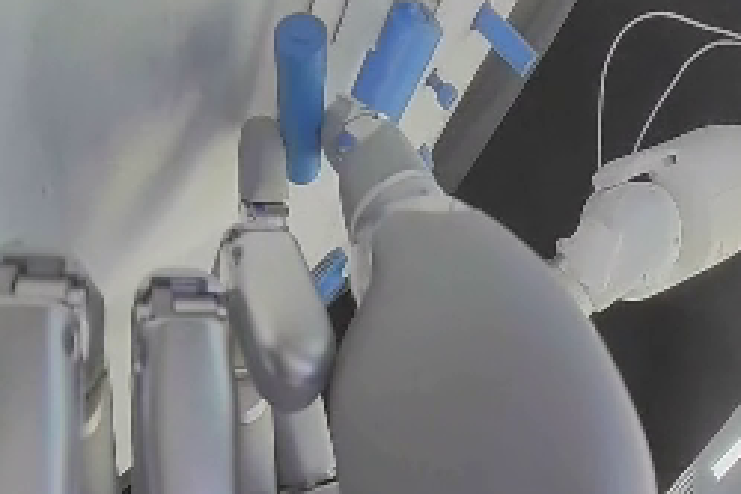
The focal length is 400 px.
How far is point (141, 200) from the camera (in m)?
0.125
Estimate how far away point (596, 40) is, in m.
0.599
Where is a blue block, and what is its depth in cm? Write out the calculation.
Pixel: (394, 72)
Opposite edges: (375, 45), (423, 69)
Span in pixels = √((423 - 375)² + (69 - 45)²) = 54 px
Actual span ≈ 2.0 cm
Depth = focal length · actual span / span in pixels = 400 · 2.0 / 54 = 14.8 cm
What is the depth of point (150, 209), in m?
0.131
